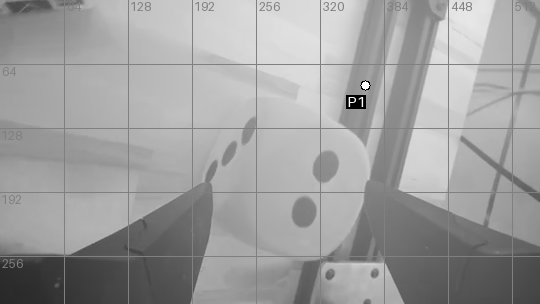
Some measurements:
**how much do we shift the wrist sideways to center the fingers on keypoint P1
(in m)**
Right: 0.074 m

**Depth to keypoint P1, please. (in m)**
Approx. 0.241 m

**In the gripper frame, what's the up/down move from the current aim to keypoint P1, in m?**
Up: 0.025 m

